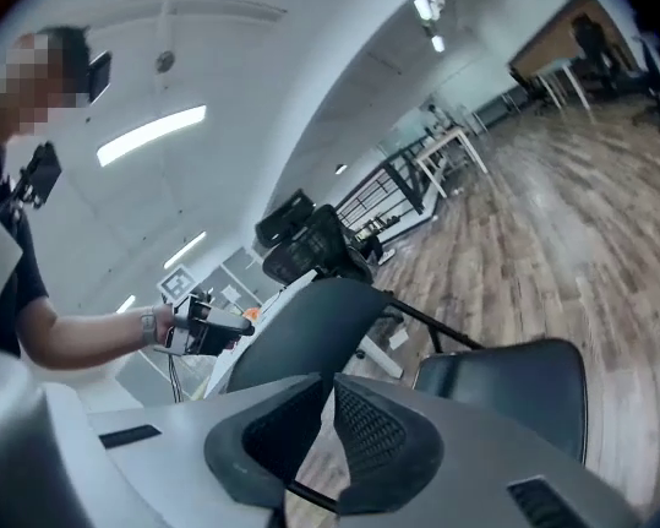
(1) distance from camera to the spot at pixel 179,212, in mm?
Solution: about 3179 millimeters
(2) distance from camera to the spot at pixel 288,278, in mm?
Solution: about 977 millimeters
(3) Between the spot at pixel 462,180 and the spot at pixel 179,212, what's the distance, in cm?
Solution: about 516.8 centimeters
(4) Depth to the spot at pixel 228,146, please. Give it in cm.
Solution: about 278.6 centimeters
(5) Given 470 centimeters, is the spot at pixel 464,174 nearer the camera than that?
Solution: yes
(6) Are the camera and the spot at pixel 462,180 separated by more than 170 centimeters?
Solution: yes
